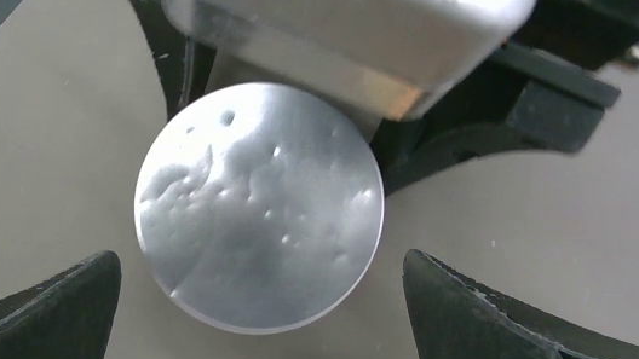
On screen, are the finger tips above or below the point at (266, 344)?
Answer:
above
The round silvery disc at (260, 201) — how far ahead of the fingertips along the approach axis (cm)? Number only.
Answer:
1.8
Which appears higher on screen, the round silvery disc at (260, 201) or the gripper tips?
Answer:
the round silvery disc at (260, 201)
